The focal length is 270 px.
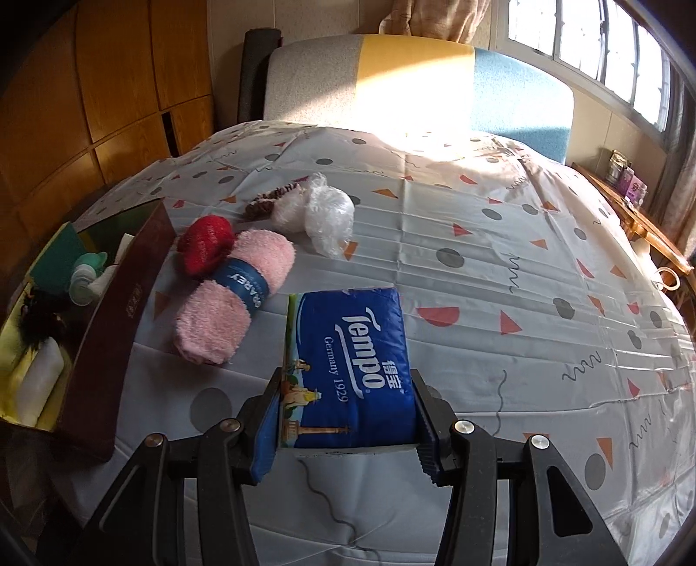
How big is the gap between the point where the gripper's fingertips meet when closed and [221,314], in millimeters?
92

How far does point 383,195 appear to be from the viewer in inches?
13.18

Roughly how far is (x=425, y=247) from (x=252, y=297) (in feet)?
0.580

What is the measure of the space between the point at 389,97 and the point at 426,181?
21.87 inches

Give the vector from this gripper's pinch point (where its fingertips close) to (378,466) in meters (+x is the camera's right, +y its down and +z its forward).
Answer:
(0.018, 0.057, 0.003)

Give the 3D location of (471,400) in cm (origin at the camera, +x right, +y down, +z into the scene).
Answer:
(8.5, 6.6, 16.0)

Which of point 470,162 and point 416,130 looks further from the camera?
point 416,130

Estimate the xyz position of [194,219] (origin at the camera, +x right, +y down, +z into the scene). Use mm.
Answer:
(-199, -111, 298)

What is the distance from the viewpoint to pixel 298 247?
0.255 metres

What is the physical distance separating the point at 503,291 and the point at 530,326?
0.149 feet

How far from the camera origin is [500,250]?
0.885 feet

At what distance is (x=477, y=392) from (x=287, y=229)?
223 mm

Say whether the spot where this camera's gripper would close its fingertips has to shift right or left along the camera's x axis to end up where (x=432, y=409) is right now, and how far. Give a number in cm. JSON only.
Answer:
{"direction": "right", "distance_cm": 3.0}

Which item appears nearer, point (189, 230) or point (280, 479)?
point (280, 479)

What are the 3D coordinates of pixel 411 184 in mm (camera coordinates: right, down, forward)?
(98, -178, 364)

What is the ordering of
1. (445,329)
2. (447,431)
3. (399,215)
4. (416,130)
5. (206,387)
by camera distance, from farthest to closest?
(416,130) → (399,215) → (445,329) → (206,387) → (447,431)

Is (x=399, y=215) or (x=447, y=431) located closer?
(x=447, y=431)

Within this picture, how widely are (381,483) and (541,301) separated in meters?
0.229

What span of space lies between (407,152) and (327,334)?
1.766ft

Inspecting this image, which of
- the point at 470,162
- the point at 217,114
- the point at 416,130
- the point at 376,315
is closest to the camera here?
the point at 376,315

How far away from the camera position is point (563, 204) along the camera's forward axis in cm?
33.6

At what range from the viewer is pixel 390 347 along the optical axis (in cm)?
10.5

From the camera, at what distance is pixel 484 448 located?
6.4 centimetres

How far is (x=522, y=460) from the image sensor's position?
60 mm

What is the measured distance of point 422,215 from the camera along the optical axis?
30.5 centimetres

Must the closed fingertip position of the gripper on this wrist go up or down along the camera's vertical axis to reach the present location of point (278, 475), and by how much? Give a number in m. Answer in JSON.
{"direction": "down", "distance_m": 0.061}

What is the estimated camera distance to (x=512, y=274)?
24.4cm
